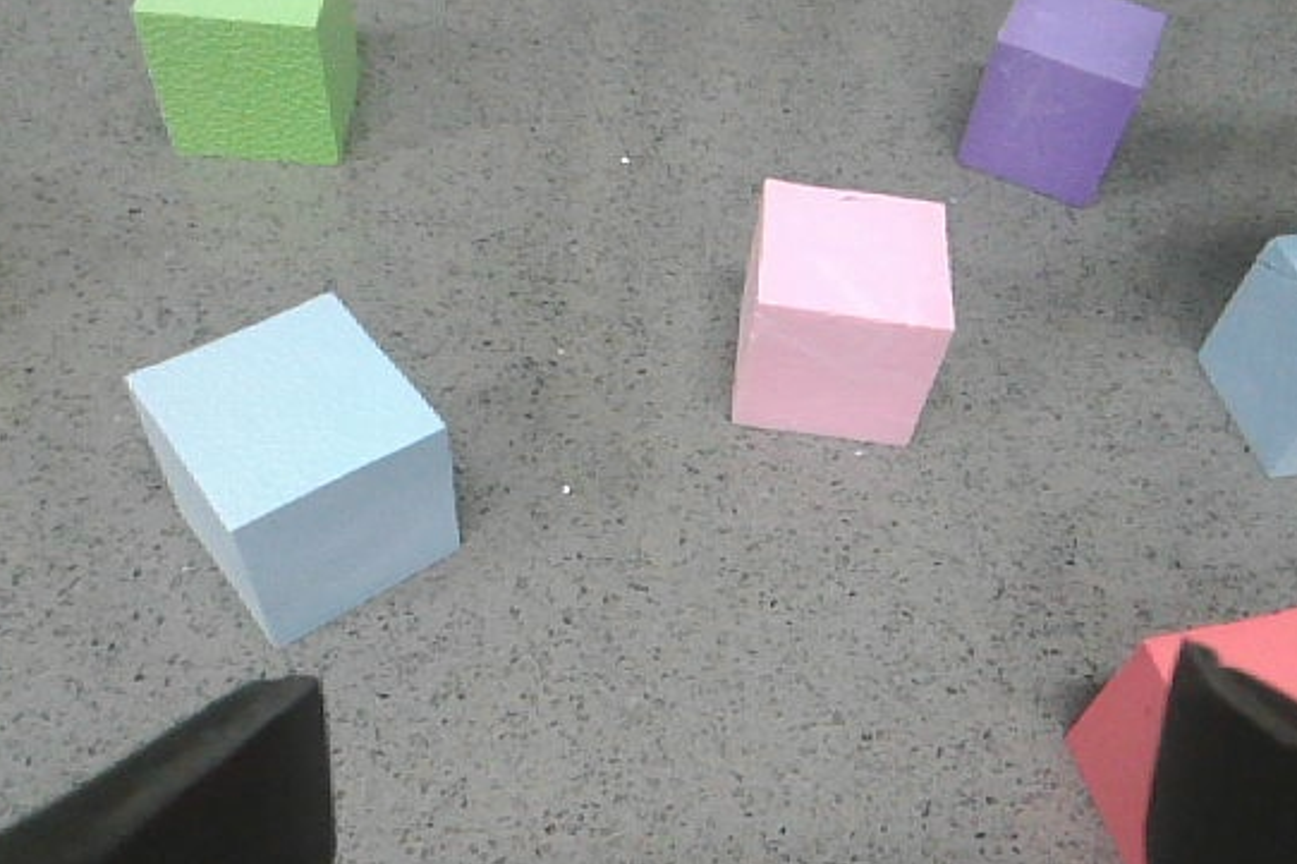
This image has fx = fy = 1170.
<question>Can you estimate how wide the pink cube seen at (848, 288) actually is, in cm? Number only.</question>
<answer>6.3</answer>
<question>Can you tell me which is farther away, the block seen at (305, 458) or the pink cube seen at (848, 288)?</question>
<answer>pink cube</answer>
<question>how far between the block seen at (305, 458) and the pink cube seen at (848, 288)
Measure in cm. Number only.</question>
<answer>16.7</answer>
